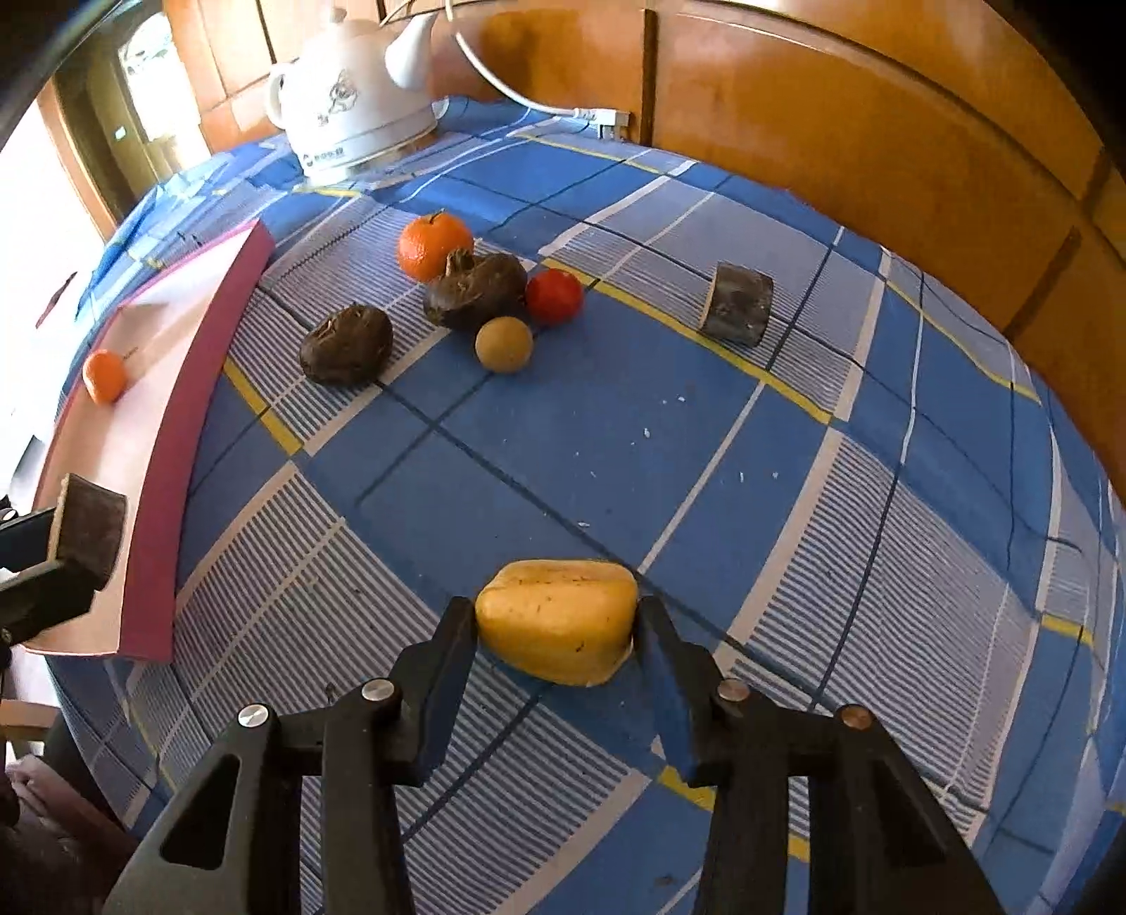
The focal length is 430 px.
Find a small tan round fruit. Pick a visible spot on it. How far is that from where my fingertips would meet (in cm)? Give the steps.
Where the fingertips would meet: pixel (557, 610), depth ≈ 12.9 cm
Small tan round fruit: pixel (506, 338), depth ≈ 16.3 cm
Ahead = object depth - fingertip depth = 16.3 - 12.9 = 3.4 cm
Right of the fingertips ≈ -2.0 cm
Down from the fingertips ≈ -9.7 cm
Straight-line distance = √(ahead² + right² + down²) = √(3.4² + (-2.0)² + (-9.7)²) = 10.5 cm
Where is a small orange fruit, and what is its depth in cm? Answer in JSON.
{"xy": [431, 236], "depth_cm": 17.8}
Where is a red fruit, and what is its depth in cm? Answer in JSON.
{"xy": [553, 293], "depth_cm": 17.3}
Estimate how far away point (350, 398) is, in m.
0.174
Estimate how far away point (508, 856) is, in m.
0.098
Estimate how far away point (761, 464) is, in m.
0.155
